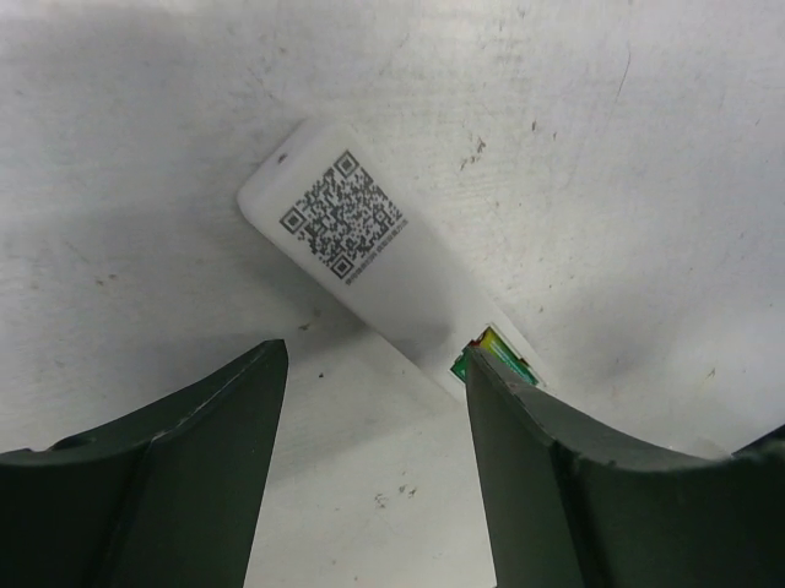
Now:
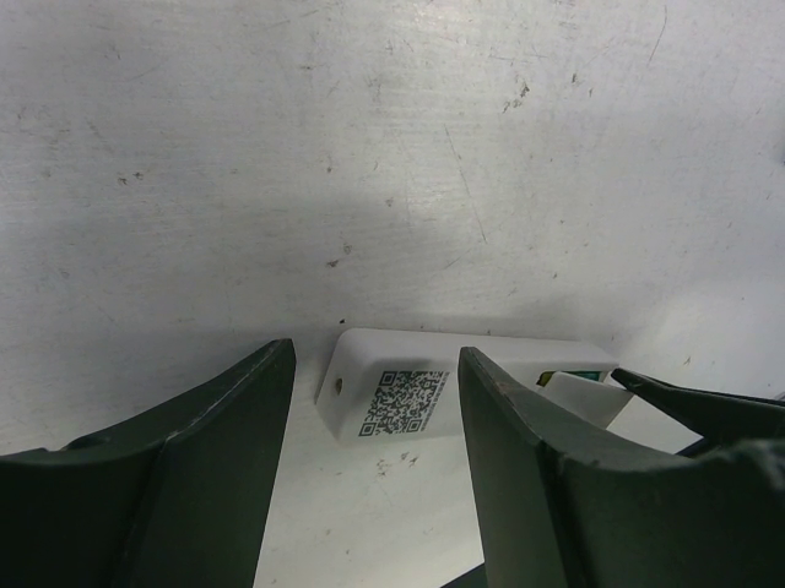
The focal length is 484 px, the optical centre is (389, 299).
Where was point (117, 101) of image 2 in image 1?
[87, 219]
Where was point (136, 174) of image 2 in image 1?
[111, 276]
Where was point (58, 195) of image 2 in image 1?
[46, 302]
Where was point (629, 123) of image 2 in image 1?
[604, 157]
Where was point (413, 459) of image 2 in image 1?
[413, 491]
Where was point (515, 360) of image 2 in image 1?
hidden
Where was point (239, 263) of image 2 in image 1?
[214, 337]
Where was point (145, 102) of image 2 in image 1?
[111, 217]
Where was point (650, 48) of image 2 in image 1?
[617, 84]
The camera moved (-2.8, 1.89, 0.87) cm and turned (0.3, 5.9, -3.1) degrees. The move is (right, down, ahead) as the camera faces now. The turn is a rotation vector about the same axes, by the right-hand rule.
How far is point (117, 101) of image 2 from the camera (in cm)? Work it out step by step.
Same point in image 1: (87, 219)
Lens distortion: small
Without the rotation = (87, 219) rotated by (-0.3, -5.9, 3.1) degrees = (18, 197)
Parallax in x = 18 - 117 = -99 px
Pixels from centre = 18 - 389 = -371 px
Depth = (focal length · move right - pixels from centre · move ahead) / parallax = (484 · (-2.8) - (-371) · 0.87) / (-99) = (-1355.2 - (-322.77)) / (-99) = -1032.43 / (-99) = 10.4 cm
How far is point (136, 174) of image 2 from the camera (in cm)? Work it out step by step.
Same point in image 1: (111, 276)
Lens distortion: small
Without the rotation = (111, 276) rotated by (-0.3, -5.9, 3.1) degrees = (42, 260)
Parallax in x = 42 - 136 = -94 px
Pixels from centre = 42 - 389 = -347 px
Depth = (focal length · move right - pixels from centre · move ahead) / parallax = (484 · (-2.8) - (-347) · 0.87) / (-94) = (-1355.2 - (-301.89)) / (-94) = -1053.31 / (-94) = 11.2 cm
